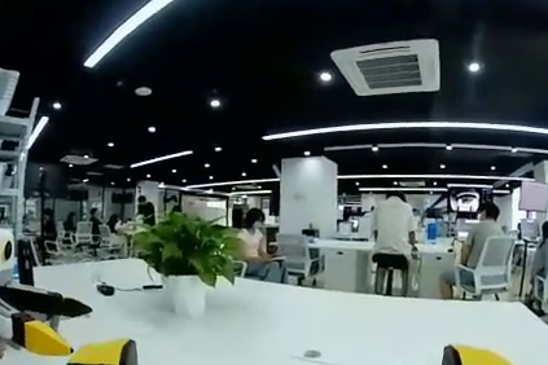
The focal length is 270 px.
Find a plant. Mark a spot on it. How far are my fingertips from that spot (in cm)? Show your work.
Where the fingertips would meet: at (302, 336), depth: about 12.8 cm
Plant: at (185, 245), depth: about 77.2 cm
Forward = object depth - fingertip depth = 77.2 - 12.8 = 64.4 cm
Right of the fingertips: about -28.9 cm
Down from the fingertips: about 0.5 cm
Straight-line distance = sqrt(forward^2 + right^2 + down^2) = sqrt(64.4^2 + (-28.9)^2 + 0.5^2) = 70.6 cm
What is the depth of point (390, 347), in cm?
57.7
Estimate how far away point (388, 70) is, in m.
2.12
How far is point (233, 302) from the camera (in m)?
0.95
